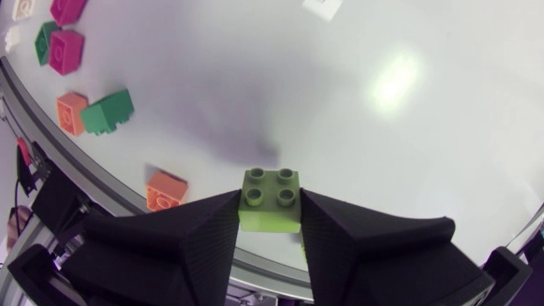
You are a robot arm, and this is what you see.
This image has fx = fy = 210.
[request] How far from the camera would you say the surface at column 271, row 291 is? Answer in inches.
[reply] Approximately 7.7 in
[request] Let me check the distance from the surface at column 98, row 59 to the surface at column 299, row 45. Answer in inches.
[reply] Approximately 6.1 in
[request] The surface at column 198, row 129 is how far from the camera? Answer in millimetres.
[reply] Approximately 141 mm
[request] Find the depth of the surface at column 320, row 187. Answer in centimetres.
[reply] Approximately 15.8 cm
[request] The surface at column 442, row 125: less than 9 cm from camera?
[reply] No
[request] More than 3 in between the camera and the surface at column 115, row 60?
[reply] Yes
